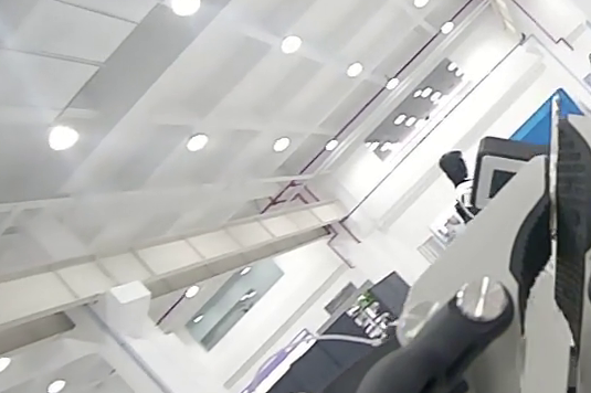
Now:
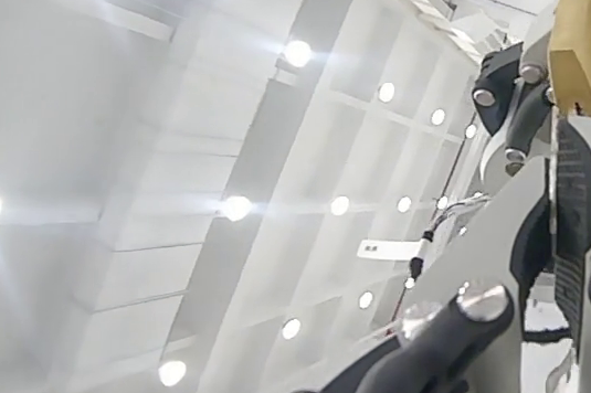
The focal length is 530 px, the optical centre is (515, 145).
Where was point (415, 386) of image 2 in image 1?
on the gripper
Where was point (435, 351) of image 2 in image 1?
on the gripper
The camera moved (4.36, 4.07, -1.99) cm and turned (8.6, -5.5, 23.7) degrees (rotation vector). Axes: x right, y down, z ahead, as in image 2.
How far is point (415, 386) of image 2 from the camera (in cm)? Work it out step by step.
In image 1: it moves with the camera, so can't triangulate
Depth ≈ 8.1 cm
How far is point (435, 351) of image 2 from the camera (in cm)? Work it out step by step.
In image 1: it moves with the camera, so can't triangulate
Depth ≈ 8.7 cm
